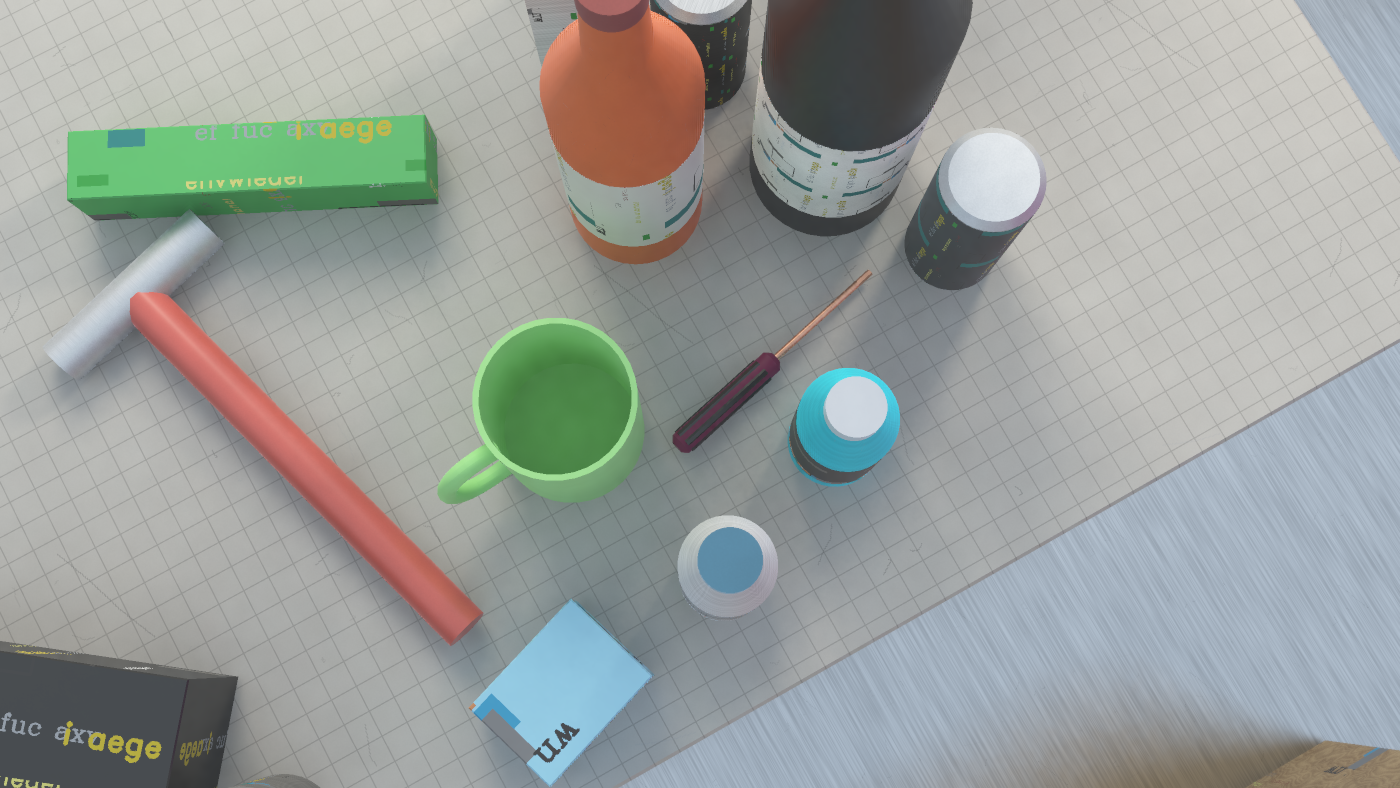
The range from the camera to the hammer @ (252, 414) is 85.9 centimeters.
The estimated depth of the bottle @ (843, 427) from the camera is 76.2 centimeters.
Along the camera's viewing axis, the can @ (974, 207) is 76.8 centimeters out.
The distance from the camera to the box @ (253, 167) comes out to 86.4 centimeters.
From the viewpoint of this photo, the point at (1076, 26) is 92.5 centimeters away.
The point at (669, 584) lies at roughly 87.1 centimeters from the camera.
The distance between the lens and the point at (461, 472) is 78.3 centimeters.
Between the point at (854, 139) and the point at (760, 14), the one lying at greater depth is the point at (760, 14).
